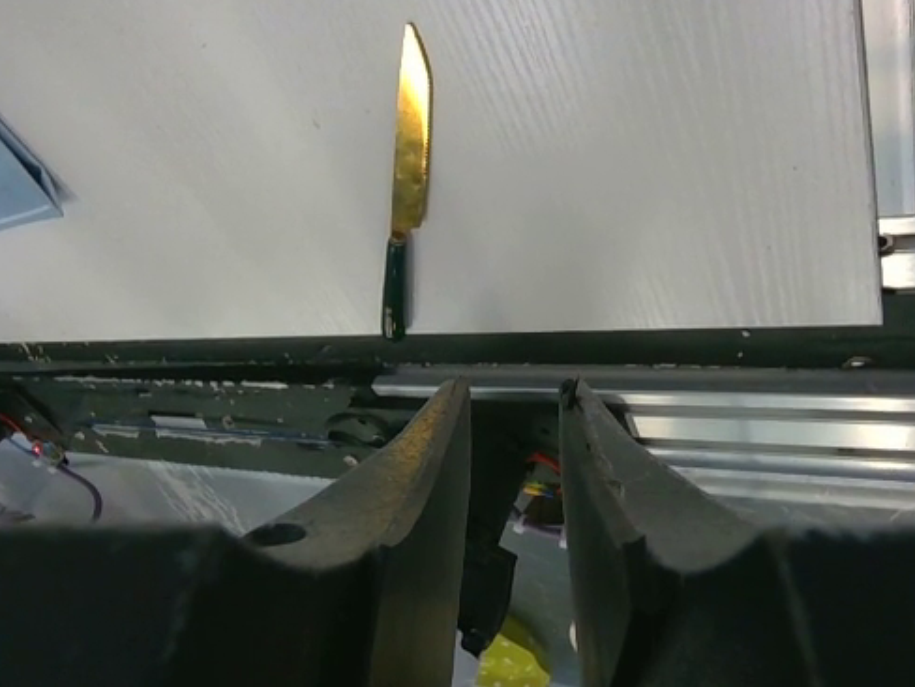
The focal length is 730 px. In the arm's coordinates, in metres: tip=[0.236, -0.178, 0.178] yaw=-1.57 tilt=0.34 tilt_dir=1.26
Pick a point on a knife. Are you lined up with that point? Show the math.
Knife: pixel (413, 134)
Spot straight below the gripper: (665, 40)
Gap right in the image ≈ -0.105 m
Gap up in the image ≈ -0.060 m
Image right, in the arm's axes = (cos(yaw), sin(yaw)) = (cos(-1.57), sin(-1.57)) = (0.001, -1.000)
Image up, in the arm's axes = (-sin(yaw), cos(yaw)) = (1.000, 0.001)
Move = gap right × image right + gap up × image up = -0.105 × (0.001, -1.000) + (-0.060) × (1.000, 0.001) = (-0.060, 0.105) m
Target = tip + move = (0.236, -0.178) + (-0.060, 0.105) = (0.176, -0.073) m
Length of the move = √((-0.060)² + 0.105²) = 0.121 m
Lined up (within 0.02 m)? 0.121 ≥ 0.02, so no
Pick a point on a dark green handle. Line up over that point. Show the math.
Dark green handle: pixel (396, 252)
Spot straight below the gripper: (665, 40)
Gap right in the image ≈ -0.122 m
Gap up in the image ≈ -0.133 m
Image right, in the arm's axes = (cos(yaw), sin(yaw)) = (cos(-1.57), sin(-1.57)) = (0.001, -1.000)
Image up, in the arm's axes = (-sin(yaw), cos(yaw)) = (1.000, 0.001)
Move = gap right × image right + gap up × image up = -0.122 × (0.001, -1.000) + (-0.133) × (1.000, 0.001) = (-0.133, 0.122) m
Target = tip + move = (0.236, -0.178) + (-0.133, 0.122) = (0.103, -0.056) m
Length of the move = √((-0.133)² + 0.122²) = 0.180 m
Lined up before the move (within 0.02 m)? 0.180 ≥ 0.02, so no
